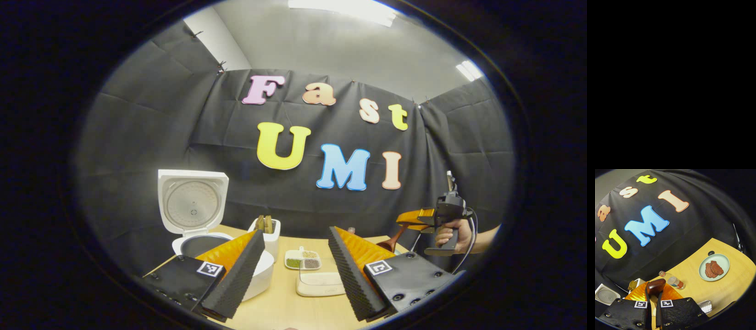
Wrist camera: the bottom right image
[request] Which is closer: the point at (635, 272), the wooden spoon @ (655, 287)? Reply in plain English.
[reply] Of the point at (635, 272) and the wooden spoon @ (655, 287), nearest the camera position is the wooden spoon @ (655, 287).
[request] Find the depth of the point at (609, 250). Use cm. Reply in plain English.
[reply] The camera is separated from the point at (609, 250) by 54.1 centimetres.
[request] Pick the farther one: the point at (712, 262) or the point at (671, 239). Reply in plain English.
[reply] Of the point at (712, 262) and the point at (671, 239), the one sitting further away is the point at (671, 239).
[request] How far apart, point to point, are the point at (609, 250) and the wooden spoon @ (655, 287), in cm? Reply in plain English.
[reply] Between the point at (609, 250) and the wooden spoon @ (655, 287), the distance is 83.0 centimetres.
[request] Is the separation between the point at (697, 233) and the camera under 200 centimetres? Return a boolean.
[reply] true
